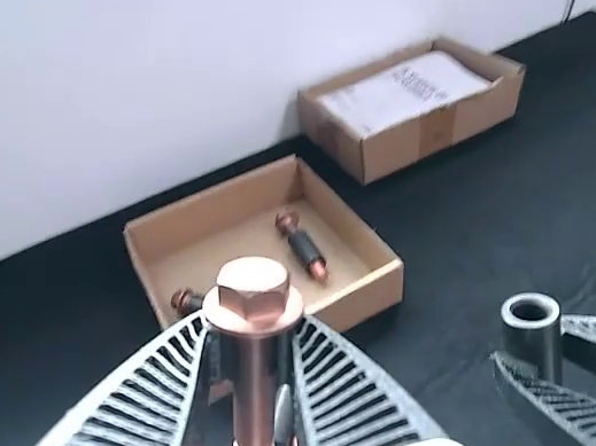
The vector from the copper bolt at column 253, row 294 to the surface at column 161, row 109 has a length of 391 mm.
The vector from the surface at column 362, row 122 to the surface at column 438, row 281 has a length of 179 mm.
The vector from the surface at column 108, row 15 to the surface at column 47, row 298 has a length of 222 mm.
